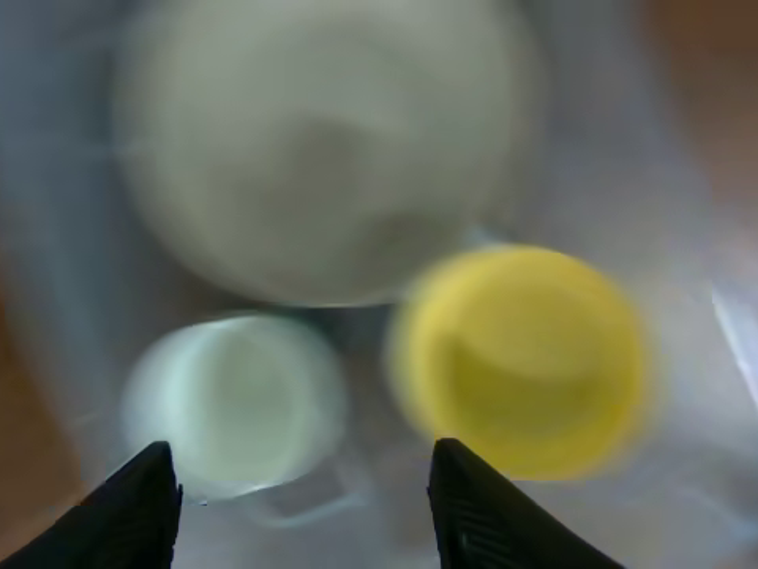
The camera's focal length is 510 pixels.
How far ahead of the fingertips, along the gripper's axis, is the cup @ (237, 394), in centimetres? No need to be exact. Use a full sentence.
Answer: The forward distance from the fingertips along the tool axis to the cup @ (237, 394) is 16 centimetres.
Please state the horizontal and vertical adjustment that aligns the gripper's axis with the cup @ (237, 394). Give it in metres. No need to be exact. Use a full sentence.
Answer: The in-plane displacement from the gripper axis to the cup @ (237, 394) amounts to 0.04 metres left and 0.11 metres down.
